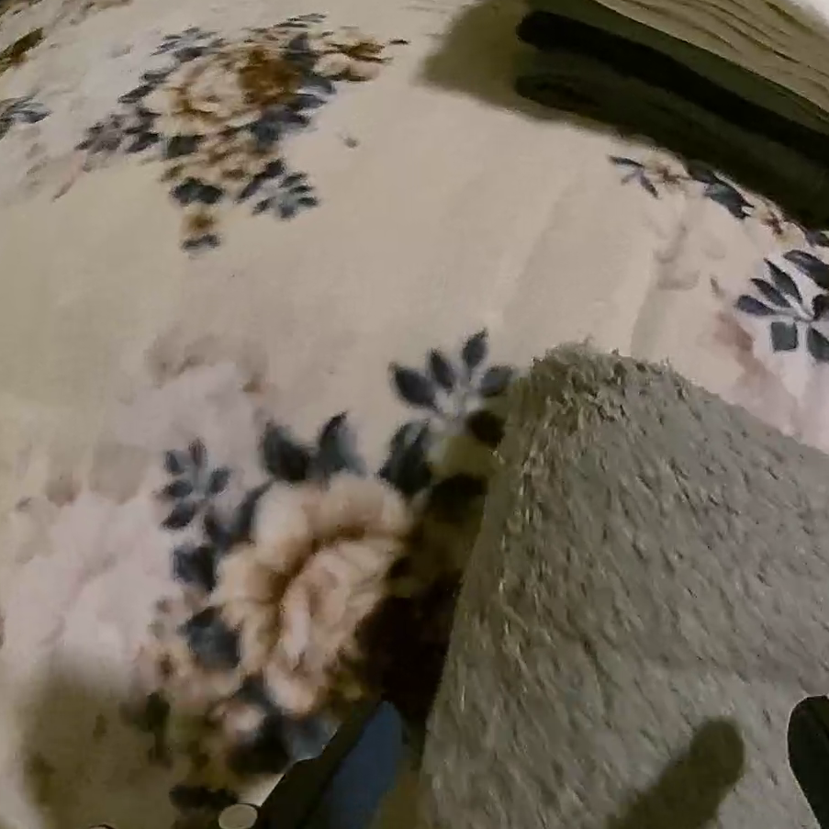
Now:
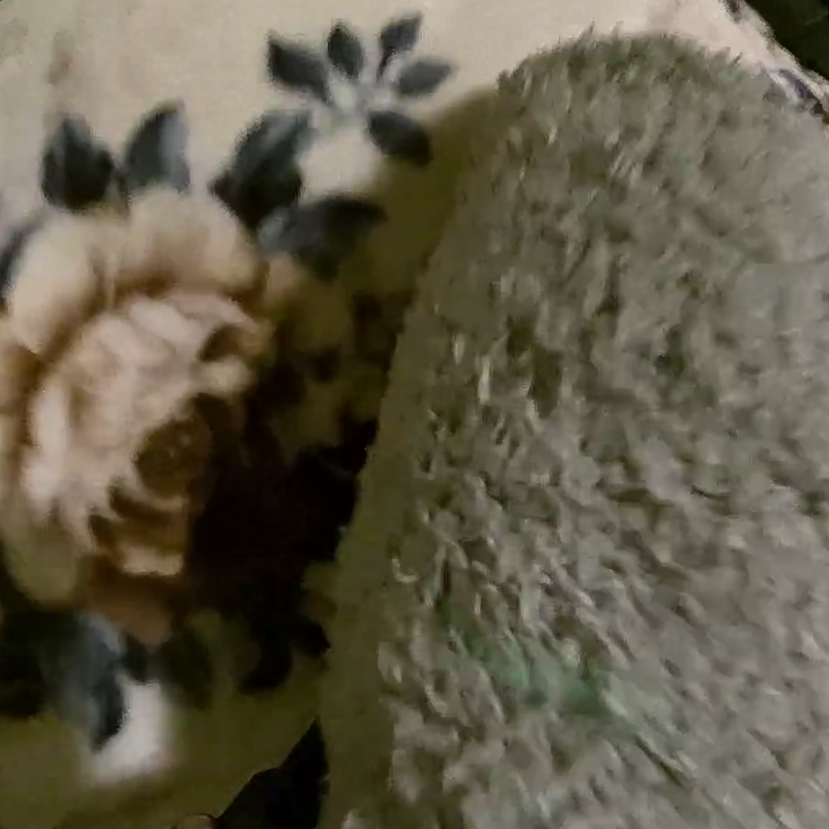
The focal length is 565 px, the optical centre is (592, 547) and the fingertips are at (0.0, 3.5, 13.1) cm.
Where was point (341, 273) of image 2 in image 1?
[467, 524]
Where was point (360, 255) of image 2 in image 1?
[474, 514]
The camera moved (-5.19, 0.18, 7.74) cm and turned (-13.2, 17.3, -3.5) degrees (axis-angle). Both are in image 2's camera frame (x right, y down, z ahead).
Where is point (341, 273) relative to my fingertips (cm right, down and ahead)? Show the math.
Same point in image 1: (467, 524)
Lens distortion: too large to triangulate
Estimated depth ≈ 11.2 cm
Right of the camera ≈ -5.9 cm
Down from the camera ≈ -6.4 cm
Offset = (right, down, depth) - fingertips = (-5.9, -6.4, 11.2) - (0.0, 3.5, 13.1) = (-5.9, -9.9, -1.9) cm
Between the fingers? no
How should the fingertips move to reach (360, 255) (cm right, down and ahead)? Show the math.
Same point in image 1: (474, 514)
Lens distortion: too large to triangulate
Estimated depth ≈ 11.3 cm
Right of the camera ≈ -5.5 cm
Down from the camera ≈ -6.9 cm
Offset = (right, down, depth) - fingertips = (-5.5, -6.9, 11.3) - (0.0, 3.5, 13.1) = (-5.5, -10.4, -1.8) cm
Between the fingers? no
